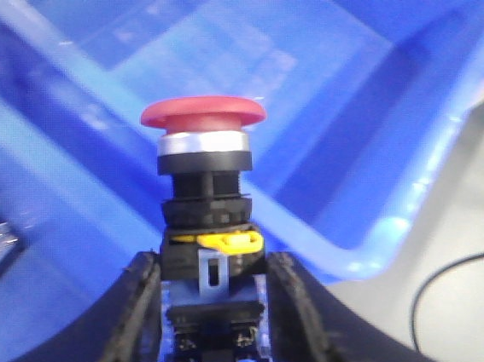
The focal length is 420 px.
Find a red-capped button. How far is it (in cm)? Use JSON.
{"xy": [190, 114], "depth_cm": 10.9}
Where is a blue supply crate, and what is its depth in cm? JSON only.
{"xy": [365, 84], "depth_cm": 51.6}
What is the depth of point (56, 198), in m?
0.204
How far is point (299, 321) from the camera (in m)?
0.081
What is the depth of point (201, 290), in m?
0.107
